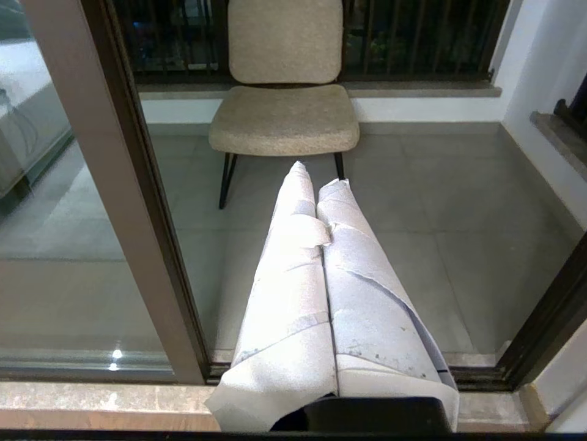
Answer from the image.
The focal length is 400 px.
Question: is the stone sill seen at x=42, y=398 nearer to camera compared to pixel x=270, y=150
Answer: yes

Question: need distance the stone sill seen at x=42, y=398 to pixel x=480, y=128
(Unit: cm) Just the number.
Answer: 240.7

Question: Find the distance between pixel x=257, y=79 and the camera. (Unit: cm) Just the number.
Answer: 197.3

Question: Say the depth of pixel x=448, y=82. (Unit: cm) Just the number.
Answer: 219.3

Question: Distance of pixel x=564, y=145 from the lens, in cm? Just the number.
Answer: 165.4

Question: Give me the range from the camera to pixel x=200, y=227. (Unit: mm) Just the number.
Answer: 1774

